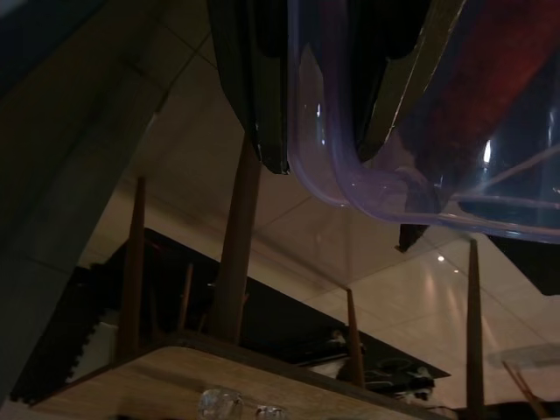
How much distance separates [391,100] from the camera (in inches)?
2.75

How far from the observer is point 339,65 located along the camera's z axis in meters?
0.074

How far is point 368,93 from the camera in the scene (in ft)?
0.228

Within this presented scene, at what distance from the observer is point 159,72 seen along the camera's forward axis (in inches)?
33.66

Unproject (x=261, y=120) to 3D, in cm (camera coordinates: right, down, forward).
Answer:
(-0.4, -2.2, 7.6)

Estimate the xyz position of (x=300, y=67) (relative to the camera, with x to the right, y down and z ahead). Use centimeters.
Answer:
(0.5, -3.4, 7.6)

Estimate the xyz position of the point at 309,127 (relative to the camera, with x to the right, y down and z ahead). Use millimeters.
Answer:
(8, -23, 84)

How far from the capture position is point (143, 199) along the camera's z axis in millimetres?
872

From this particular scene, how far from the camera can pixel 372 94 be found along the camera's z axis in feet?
0.226

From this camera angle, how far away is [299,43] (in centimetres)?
7.3

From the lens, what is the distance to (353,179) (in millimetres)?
94

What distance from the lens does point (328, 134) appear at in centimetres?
8.3
